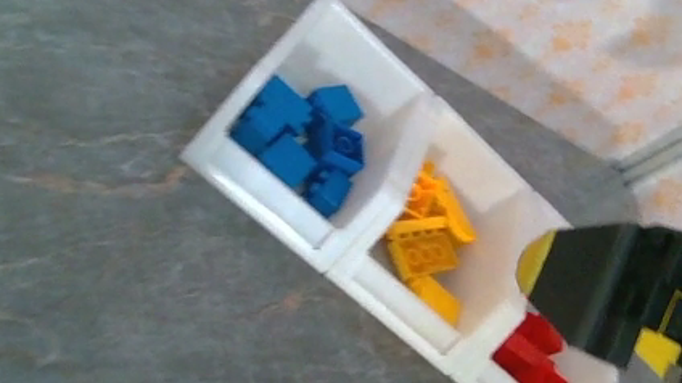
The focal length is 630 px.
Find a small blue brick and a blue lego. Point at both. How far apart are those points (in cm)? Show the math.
Small blue brick: at (333, 100), depth: about 50.2 cm
Blue lego: at (336, 145), depth: about 46.8 cm
Gap across the image: about 3.9 cm
Depth gap = 50.2 - 46.8 = 3.4 cm
Distance = sqrt(gap across the image^2 + depth gap^2) = sqrt(3.9^2 + 3.4^2) = 5.2 cm
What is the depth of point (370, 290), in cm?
42.7
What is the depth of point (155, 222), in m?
0.390
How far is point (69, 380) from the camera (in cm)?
31.8
